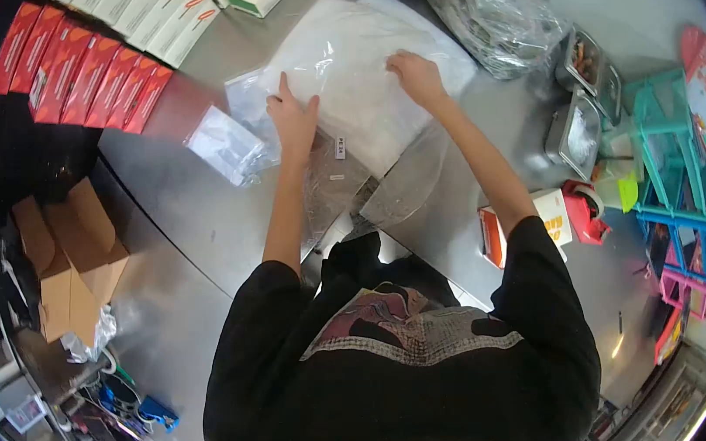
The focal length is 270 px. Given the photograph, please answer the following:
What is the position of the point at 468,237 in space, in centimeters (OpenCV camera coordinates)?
(23.5, 3.5, 51.3)

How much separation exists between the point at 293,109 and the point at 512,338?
0.426 metres

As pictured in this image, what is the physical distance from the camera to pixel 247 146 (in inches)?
18.49

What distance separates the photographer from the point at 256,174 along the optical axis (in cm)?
48.4

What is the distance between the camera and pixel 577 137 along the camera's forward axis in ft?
1.265

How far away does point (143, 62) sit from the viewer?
0.350 meters

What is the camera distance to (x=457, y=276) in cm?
52.3

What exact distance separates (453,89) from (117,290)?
1.013 m

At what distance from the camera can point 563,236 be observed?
0.412 m

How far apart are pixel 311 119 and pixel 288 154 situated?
7.4cm

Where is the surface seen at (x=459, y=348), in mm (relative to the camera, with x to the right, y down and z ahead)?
(96, 116, 211)

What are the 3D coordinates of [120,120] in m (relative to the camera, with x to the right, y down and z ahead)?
(-0.509, -0.215, 0.393)

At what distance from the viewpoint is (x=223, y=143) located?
46.3 cm

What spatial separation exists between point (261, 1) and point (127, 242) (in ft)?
2.182

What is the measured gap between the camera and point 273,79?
41.3 cm

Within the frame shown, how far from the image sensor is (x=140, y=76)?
1.195 ft

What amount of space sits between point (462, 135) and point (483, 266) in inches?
11.31

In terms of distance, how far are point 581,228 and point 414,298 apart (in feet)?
1.503
